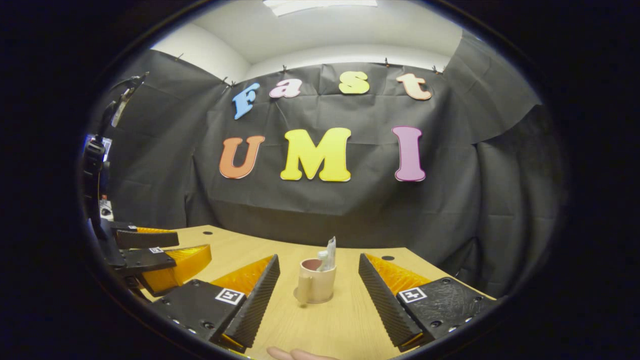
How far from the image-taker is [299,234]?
757 mm

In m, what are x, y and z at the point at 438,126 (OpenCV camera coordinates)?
(0.624, -0.327, 0.639)

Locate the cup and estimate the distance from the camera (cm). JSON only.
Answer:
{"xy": [315, 283], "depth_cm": 24.1}

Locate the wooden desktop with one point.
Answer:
(344, 326)

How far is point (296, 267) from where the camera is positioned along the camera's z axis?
440 millimetres

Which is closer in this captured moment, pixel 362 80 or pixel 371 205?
pixel 371 205

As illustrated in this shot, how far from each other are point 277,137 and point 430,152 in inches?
32.69

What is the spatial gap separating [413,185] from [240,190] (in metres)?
0.910

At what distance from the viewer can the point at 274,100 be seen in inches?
38.17

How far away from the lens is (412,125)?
699mm

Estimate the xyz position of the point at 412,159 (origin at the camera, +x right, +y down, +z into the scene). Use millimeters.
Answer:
(423, -108, 649)

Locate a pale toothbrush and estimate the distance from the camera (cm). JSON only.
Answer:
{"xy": [322, 258], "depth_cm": 22.5}

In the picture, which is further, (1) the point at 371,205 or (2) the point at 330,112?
(2) the point at 330,112

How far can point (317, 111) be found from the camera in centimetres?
88.8

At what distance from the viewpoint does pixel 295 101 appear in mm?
931

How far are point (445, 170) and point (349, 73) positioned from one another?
0.953m

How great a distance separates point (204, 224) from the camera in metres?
0.866

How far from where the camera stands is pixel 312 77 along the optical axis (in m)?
0.961

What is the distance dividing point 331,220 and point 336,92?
2.862 feet

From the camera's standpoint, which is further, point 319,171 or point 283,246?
point 319,171
